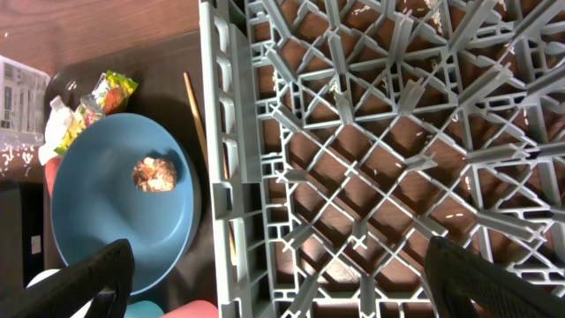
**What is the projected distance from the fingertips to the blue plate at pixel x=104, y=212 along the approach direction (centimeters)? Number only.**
23.7

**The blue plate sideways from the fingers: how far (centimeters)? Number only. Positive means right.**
-23.2

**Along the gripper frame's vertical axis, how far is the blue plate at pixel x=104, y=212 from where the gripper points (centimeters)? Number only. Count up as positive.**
-15.0

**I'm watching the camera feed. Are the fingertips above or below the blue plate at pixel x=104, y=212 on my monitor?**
below

